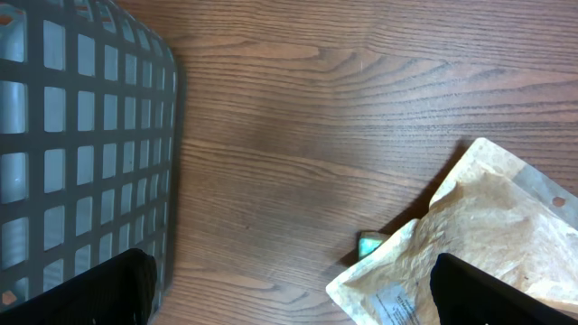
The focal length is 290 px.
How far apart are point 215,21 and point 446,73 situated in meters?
0.259

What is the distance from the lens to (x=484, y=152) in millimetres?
269

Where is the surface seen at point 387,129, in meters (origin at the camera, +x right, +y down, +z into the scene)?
(0.105, -0.037, 0.316)

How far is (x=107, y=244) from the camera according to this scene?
0.229 m

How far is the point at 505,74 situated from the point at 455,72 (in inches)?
1.83

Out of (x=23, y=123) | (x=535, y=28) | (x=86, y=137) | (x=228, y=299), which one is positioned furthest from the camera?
(x=228, y=299)

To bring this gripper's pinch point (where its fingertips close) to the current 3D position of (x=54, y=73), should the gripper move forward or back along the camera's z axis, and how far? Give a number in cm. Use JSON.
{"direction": "forward", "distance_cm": 6.8}

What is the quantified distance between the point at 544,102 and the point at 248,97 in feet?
0.996

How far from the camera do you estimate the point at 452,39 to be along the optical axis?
0.965ft

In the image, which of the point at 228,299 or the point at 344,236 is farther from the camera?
the point at 228,299

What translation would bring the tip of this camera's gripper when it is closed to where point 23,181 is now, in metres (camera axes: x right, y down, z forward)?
(-0.141, -0.024, 0.059)

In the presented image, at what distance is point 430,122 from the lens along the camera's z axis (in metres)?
0.307

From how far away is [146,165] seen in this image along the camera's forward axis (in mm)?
273

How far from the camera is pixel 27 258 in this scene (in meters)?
0.163

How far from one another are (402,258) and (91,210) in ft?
0.885

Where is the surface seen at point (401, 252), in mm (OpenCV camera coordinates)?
(111, 89, 291)

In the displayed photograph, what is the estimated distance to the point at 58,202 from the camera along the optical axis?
0.178 meters

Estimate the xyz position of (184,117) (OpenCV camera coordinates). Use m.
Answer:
(-0.128, -0.055, 0.355)

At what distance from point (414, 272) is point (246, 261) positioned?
197 millimetres

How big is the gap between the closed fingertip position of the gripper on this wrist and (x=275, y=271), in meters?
0.283

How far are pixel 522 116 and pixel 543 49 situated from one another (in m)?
0.066

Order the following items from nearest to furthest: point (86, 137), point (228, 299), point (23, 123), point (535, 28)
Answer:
point (23, 123), point (86, 137), point (535, 28), point (228, 299)

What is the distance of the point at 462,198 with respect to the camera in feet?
0.840

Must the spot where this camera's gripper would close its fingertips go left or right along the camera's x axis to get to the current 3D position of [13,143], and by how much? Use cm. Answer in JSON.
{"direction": "left", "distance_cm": 13.9}

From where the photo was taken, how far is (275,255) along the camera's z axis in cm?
35.8

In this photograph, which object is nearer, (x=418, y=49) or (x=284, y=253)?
(x=418, y=49)

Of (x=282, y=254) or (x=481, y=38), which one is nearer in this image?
(x=481, y=38)
